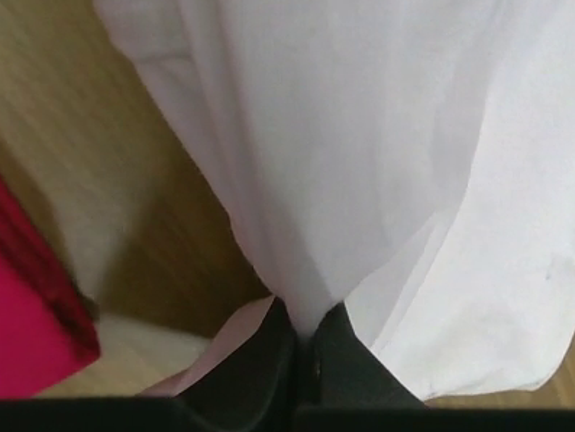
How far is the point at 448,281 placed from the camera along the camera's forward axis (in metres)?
0.242

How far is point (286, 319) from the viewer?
11.9cm

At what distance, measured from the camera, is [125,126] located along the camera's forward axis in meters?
0.205

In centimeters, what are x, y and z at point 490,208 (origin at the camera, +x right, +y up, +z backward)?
(8.7, 0.3, -23.6)

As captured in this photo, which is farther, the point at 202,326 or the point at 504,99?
the point at 202,326

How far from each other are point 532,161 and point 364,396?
0.191 meters

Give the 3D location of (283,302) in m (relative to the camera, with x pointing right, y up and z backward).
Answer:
(-0.001, -0.021, -0.136)

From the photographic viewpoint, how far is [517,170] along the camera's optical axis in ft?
0.773

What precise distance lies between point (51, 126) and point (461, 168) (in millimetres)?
149

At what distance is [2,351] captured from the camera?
198 mm

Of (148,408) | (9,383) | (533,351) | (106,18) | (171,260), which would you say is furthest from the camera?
(533,351)

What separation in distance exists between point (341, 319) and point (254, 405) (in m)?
0.045

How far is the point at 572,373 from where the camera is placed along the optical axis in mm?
342

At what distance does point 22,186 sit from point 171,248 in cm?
5.8

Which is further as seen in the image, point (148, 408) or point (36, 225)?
point (36, 225)

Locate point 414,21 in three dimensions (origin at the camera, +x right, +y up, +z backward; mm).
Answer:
(43, 65, -189)

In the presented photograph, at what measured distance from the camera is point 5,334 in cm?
19.6

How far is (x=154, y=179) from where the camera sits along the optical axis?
0.708 ft

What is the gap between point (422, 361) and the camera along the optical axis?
10.21 inches

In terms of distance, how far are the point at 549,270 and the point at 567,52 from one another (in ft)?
0.345

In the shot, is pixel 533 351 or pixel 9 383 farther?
pixel 533 351

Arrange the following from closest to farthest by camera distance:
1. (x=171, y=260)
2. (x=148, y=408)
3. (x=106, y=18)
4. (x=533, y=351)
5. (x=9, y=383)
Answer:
(x=148, y=408), (x=106, y=18), (x=9, y=383), (x=171, y=260), (x=533, y=351)

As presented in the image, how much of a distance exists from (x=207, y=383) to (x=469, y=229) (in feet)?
0.574
